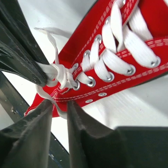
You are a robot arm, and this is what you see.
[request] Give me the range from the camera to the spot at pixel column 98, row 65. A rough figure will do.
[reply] approx. 0.13 meters
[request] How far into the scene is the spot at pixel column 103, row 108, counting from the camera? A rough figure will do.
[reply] approx. 0.21 meters
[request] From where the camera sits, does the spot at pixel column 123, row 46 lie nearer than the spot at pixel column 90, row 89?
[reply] yes
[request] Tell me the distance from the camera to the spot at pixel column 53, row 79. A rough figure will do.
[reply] approx. 0.13 meters
